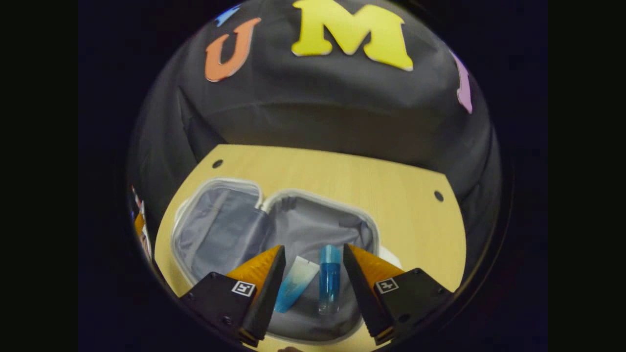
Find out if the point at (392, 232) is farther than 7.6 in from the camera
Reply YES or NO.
YES

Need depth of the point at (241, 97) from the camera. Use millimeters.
about 472 mm

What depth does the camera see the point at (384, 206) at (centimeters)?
about 36 cm

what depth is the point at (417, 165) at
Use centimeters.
about 48 cm

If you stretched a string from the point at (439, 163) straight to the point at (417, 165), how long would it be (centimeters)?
about 10 cm

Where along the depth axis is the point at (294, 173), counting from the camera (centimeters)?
about 46 cm

